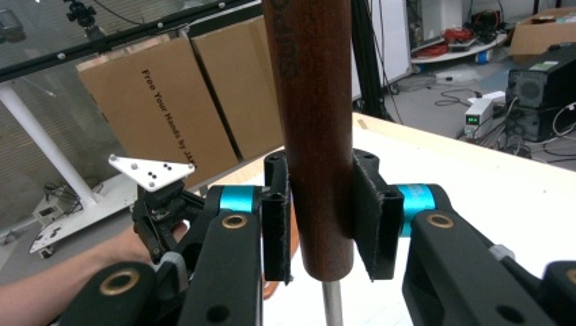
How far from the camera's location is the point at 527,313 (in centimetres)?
4.3

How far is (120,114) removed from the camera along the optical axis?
1773mm

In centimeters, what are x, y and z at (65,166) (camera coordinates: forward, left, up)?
(199.0, 151.1, -2.8)

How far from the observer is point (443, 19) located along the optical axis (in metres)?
2.734

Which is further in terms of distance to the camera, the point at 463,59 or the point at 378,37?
the point at 463,59

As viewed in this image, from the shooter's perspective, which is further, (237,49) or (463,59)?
(463,59)

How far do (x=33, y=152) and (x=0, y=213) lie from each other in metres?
0.563

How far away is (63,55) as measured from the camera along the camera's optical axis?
1.003 metres

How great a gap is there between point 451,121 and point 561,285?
7.075 feet

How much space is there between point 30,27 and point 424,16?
3.257m

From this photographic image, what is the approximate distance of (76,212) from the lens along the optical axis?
2138 mm

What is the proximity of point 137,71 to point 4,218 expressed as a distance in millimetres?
1787

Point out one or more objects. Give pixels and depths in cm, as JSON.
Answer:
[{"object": "dark wooden handle", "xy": [309, 102], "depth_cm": 7.4}]

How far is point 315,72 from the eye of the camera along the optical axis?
0.230ft

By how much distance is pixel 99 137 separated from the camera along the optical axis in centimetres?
246.7

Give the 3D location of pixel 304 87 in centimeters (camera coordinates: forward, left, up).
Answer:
(7.2, -0.4, 1.8)

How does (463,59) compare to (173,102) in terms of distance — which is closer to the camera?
(173,102)

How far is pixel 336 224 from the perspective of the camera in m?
0.091
